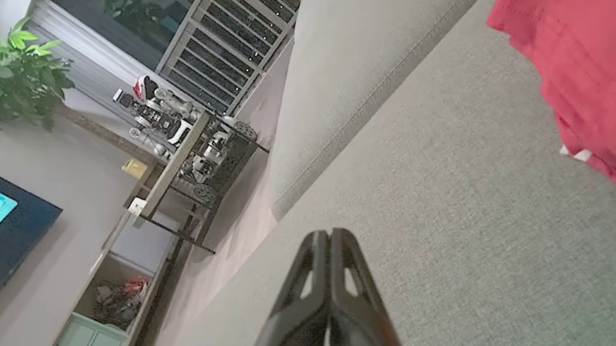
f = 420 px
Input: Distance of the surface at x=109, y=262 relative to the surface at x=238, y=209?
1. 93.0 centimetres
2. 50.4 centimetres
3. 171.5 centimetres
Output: 1.
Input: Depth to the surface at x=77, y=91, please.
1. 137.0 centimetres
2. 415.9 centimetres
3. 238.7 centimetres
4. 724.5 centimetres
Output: 2.
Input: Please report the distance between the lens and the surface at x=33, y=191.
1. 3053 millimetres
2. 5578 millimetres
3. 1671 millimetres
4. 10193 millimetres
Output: 1.
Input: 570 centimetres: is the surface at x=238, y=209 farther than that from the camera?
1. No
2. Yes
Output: 1.
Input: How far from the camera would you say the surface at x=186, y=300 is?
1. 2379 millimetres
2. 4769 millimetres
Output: 1.
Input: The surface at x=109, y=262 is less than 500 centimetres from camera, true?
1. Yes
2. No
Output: 1.
